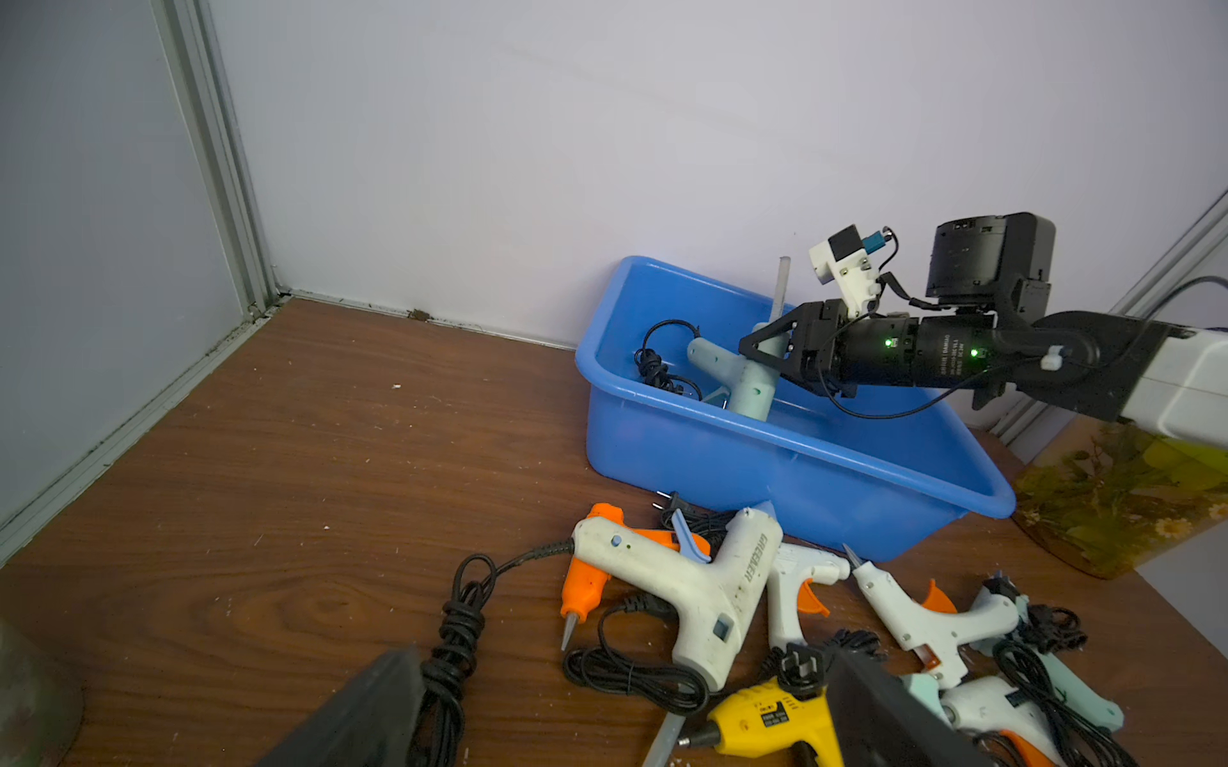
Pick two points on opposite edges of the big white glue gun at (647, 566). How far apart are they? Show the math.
Real size ≈ 14.2 cm
Opposite edges: (572, 537), (755, 608)
Size in pixels = √((755 − 572)² + (608 − 537)²) = 196 px
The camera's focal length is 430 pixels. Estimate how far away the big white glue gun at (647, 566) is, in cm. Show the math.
Depth = focal length × real size ÷ size in pixels = 430 × 14.2 ÷ 196 = 31.2 cm
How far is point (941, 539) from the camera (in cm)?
49.7
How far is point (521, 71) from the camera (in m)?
0.451
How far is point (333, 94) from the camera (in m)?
0.462
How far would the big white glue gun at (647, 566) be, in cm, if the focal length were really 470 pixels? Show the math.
Depth = focal length × real size ÷ size in pixels = 470 × 14.2 ÷ 196 = 34.1 cm
